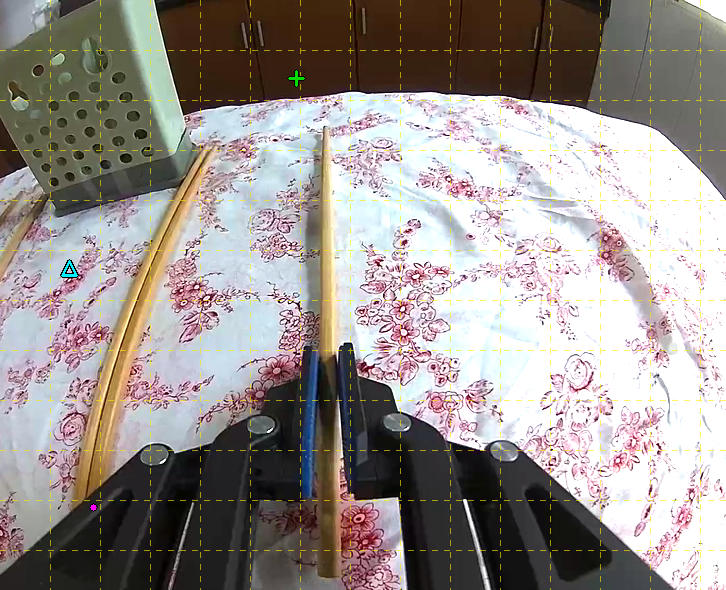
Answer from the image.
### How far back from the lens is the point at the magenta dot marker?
4.4 cm, roughly.

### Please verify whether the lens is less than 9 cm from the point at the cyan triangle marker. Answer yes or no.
No

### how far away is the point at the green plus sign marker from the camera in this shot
Approximately 113.9 cm.

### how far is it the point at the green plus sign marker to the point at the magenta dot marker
Approximately 142.1 cm.

